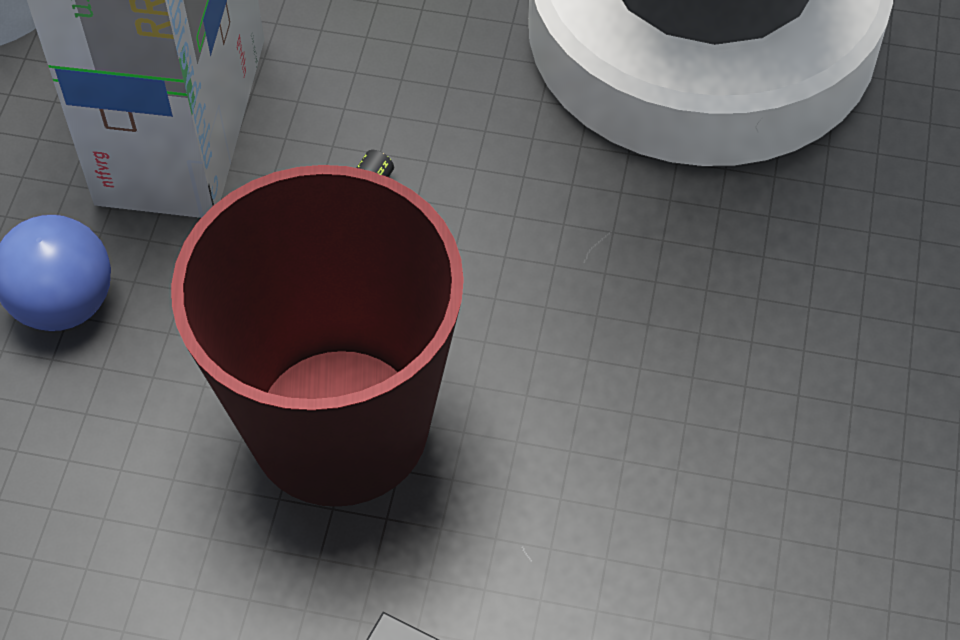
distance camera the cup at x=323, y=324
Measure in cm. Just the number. 52.0
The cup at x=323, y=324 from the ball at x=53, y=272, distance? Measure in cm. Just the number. 8.1
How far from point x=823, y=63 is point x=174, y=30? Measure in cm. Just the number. 20.4
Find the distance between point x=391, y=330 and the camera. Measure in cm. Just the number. 51.5
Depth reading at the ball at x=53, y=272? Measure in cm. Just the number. 51.3
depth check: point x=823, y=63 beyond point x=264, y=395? yes
